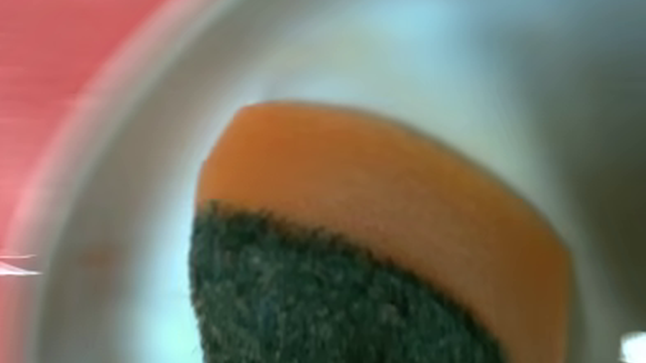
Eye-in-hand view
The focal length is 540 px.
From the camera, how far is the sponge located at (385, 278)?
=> 7.6 cm
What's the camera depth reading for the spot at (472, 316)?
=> 8.0 cm
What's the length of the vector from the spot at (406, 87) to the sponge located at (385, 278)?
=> 2.7 cm
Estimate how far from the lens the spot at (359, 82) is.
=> 7.9 cm
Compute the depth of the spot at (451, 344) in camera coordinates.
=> 7.9 cm
